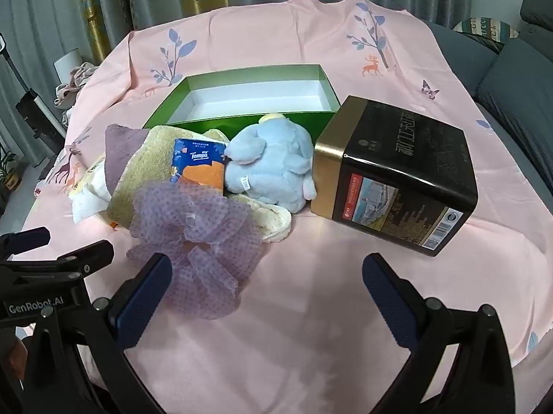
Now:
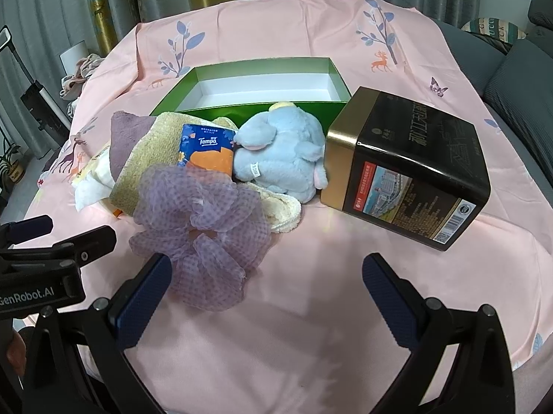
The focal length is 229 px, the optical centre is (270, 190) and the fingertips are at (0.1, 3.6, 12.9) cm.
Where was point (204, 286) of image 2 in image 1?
[199, 296]
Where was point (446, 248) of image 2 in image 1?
[436, 253]
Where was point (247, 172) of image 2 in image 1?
[237, 185]
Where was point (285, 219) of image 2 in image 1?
[276, 229]
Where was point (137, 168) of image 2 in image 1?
[131, 183]
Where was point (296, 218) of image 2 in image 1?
[286, 228]
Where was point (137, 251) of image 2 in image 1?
[133, 263]
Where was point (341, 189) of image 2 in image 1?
[330, 199]
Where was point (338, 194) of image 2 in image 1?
[327, 205]
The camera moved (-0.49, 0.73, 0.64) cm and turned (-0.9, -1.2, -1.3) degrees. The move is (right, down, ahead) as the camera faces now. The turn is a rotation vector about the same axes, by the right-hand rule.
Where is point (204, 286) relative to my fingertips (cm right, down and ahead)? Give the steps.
Match in image 1: (199, 296)
Lens distortion: too large to triangulate
Estimated depth ≈ 15.1 cm
Right of the camera ≈ -4.7 cm
Down from the camera ≈ 7.0 cm
From the fingertips = (right, down, depth) − fingertips = (-4.7, 7.0, 15.1) − (0.1, 3.6, 12.9) = (-4.8, 3.4, 2.2) cm
Between the fingers? no
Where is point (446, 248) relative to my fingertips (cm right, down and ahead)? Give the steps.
Match in image 1: (436, 253)
Lens distortion: too large to triangulate
Estimated depth ≈ 16.4 cm
Right of the camera ≈ 16.9 cm
Down from the camera ≈ 5.5 cm
From the fingertips = (right, down, depth) − fingertips = (16.9, 5.5, 16.4) − (0.1, 3.6, 12.9) = (16.8, 1.9, 3.5) cm
Between the fingers? no
